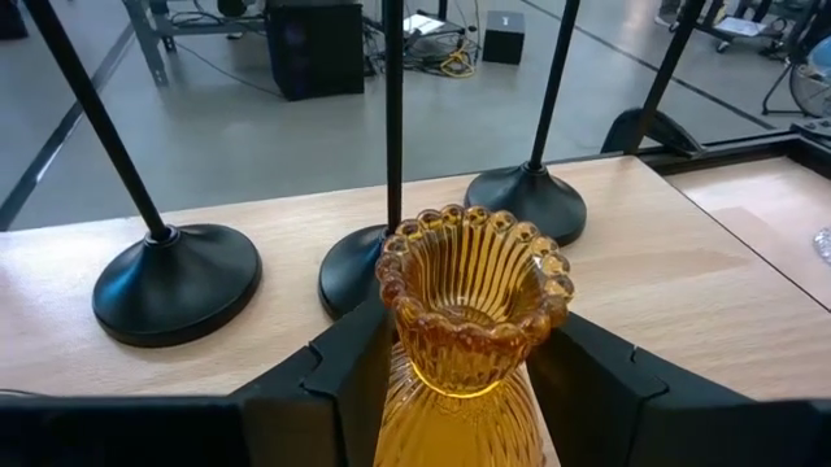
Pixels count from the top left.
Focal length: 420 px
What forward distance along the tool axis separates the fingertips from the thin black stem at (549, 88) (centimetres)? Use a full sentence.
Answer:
The approach depth from the fingertips to the thin black stem at (549, 88) is about 14.6cm.
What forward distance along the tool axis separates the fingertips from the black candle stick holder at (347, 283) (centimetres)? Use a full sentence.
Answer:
The approach depth from the fingertips to the black candle stick holder at (347, 283) is about 7.4cm.
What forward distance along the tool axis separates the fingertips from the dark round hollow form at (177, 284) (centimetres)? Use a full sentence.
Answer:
The approach depth from the fingertips to the dark round hollow form at (177, 284) is about 5.9cm.
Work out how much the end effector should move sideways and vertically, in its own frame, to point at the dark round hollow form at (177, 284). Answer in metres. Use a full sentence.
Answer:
The in-plane displacement from the gripper axis to the dark round hollow form at (177, 284) amounts to 0.110m left and 0.022m down.
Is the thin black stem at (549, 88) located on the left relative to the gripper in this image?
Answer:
no
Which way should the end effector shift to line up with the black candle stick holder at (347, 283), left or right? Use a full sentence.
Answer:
Aligning the TCP with the black candle stick holder at (347, 283) requires a shift to the left.
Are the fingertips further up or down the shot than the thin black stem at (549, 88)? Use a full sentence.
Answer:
In the shot, the fingertips appear further down.
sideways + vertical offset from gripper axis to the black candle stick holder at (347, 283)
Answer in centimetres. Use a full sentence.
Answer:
The alignment correction needed for the black candle stick holder at (347, 283) in the gripper's frame is 4.3cm left and 2.8cm down.
